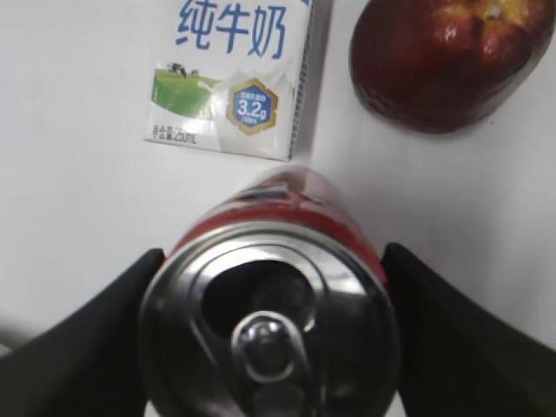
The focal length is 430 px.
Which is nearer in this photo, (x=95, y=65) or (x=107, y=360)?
(x=107, y=360)

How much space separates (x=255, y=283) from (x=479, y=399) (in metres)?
0.04

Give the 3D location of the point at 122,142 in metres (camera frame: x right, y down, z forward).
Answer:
(-0.081, -0.026, 0.221)

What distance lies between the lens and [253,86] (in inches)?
6.81

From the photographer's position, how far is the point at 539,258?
21.4cm

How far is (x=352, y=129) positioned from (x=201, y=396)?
0.503 ft

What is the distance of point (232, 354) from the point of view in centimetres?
8.6

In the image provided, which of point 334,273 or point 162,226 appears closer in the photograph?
point 334,273

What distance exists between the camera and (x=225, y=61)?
0.17 m

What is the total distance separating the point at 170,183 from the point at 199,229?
14.0cm

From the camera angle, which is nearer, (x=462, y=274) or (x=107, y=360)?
(x=107, y=360)

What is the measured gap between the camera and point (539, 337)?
0.22m

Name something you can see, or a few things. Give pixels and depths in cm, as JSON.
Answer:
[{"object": "cola", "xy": [270, 261], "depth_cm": 8.7}]

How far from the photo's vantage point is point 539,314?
0.22 meters

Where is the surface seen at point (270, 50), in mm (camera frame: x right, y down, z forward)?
(-4, -57, 173)

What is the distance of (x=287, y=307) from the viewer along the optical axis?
0.09m

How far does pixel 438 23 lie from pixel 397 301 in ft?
0.30

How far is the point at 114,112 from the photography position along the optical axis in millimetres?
220
